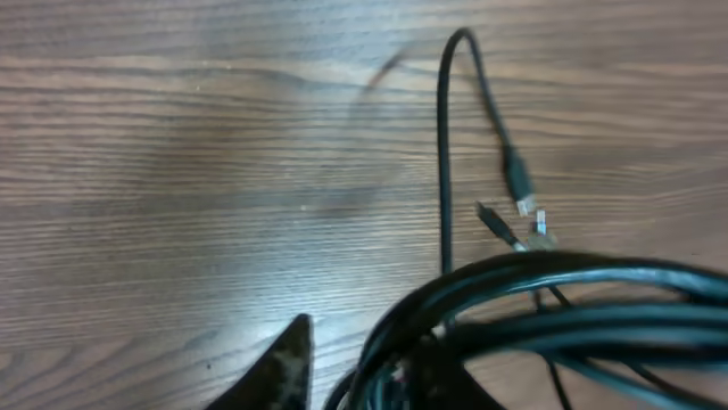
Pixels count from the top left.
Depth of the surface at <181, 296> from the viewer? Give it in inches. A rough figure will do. Approximately 9 in.
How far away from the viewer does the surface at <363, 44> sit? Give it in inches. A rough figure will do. Approximately 8 in.
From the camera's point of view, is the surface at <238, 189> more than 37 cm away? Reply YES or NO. NO.
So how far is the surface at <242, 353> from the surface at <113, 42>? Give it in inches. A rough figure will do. Approximately 8 in.
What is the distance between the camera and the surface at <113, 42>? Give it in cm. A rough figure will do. Approximately 18 cm.
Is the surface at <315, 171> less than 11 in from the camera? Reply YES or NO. YES.
